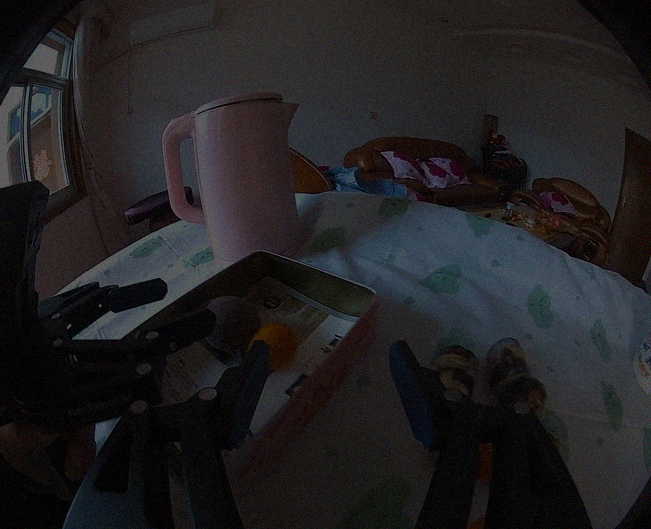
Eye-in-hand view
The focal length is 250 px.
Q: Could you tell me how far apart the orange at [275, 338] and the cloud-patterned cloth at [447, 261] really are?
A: 245 millimeters
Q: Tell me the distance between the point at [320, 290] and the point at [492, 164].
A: 4079 millimeters
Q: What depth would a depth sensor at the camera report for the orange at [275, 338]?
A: 183 millimeters
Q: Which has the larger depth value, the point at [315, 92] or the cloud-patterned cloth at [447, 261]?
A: the point at [315, 92]
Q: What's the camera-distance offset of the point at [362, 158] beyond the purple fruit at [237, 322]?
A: 2092 millimeters
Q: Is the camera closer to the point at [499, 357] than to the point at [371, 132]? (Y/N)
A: Y
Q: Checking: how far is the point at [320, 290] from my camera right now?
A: 248 millimeters
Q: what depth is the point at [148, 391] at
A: 77 millimeters
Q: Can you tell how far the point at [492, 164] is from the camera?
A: 2911 millimeters
